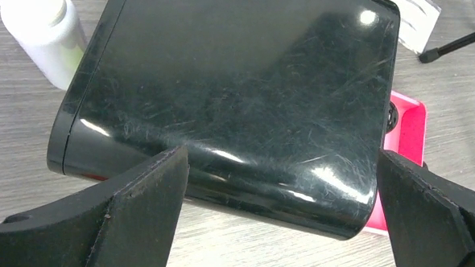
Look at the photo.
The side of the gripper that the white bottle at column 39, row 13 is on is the left.
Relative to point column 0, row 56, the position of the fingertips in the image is lower.
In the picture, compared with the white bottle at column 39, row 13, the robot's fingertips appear lower.
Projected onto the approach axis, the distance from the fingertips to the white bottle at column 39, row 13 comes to 10.6 centimetres.
